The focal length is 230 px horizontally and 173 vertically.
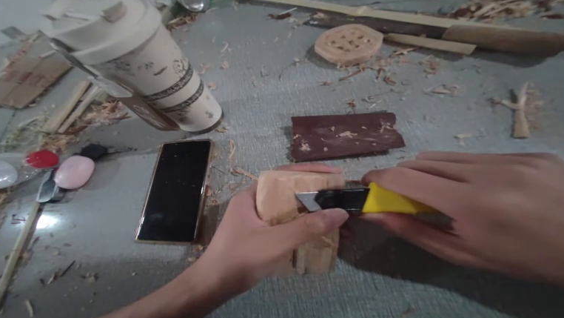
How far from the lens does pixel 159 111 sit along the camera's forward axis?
0.24 metres

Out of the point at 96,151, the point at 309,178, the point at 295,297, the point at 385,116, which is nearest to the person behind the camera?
the point at 309,178

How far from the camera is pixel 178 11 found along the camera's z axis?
1.510 feet

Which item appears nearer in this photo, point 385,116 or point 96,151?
point 385,116

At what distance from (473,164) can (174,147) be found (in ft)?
0.97

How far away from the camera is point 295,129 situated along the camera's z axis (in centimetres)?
28.1

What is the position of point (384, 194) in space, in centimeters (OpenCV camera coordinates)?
(7.2, 3.4, 17.2)

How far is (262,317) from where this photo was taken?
7.94 inches

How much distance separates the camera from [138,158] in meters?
0.31

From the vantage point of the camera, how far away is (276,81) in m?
0.34

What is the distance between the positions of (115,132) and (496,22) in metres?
0.54

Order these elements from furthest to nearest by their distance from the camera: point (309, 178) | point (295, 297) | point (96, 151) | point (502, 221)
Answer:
point (96, 151) → point (295, 297) → point (309, 178) → point (502, 221)

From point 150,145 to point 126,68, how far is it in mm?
172

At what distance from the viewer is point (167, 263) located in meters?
0.24

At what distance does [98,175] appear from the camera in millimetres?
311

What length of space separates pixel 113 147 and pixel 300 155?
0.28 m

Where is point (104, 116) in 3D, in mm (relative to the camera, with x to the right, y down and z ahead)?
(-296, -95, 365)

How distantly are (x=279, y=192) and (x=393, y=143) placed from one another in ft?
0.49

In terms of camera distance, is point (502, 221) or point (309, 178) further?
point (309, 178)

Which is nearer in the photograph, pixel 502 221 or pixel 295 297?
pixel 502 221

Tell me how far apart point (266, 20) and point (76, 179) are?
17.72 inches

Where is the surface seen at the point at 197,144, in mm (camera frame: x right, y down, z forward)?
(-108, -24, 289)

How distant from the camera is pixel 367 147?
0.825 feet
